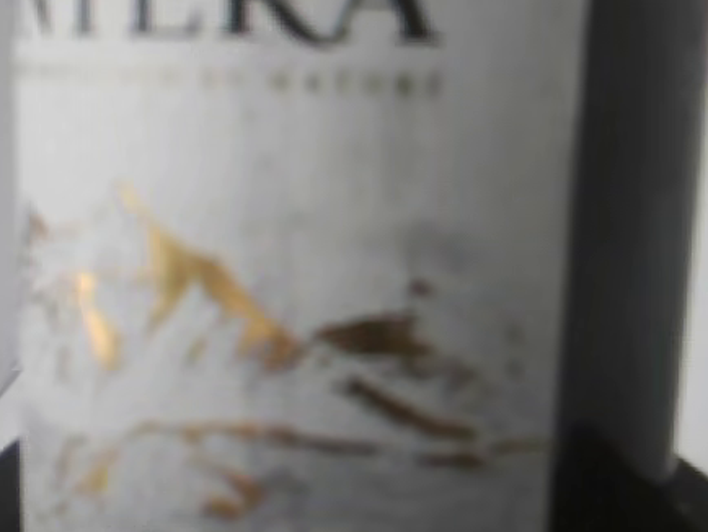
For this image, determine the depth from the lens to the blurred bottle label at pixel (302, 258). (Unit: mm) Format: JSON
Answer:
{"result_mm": 62}
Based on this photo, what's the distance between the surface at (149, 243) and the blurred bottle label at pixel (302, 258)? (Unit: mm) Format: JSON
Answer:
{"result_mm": 13}
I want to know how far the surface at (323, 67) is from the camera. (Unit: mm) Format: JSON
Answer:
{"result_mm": 59}
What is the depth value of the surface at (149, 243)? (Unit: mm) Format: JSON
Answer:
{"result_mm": 64}
